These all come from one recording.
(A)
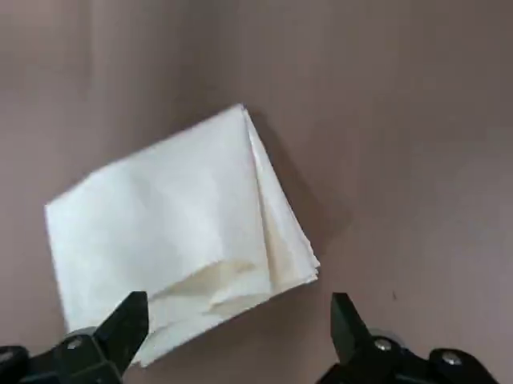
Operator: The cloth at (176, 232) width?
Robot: ~25.3 cm
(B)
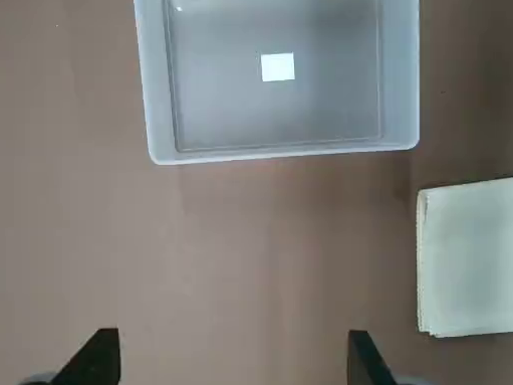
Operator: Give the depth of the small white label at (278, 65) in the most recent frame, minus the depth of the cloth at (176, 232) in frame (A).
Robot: 24.6 cm
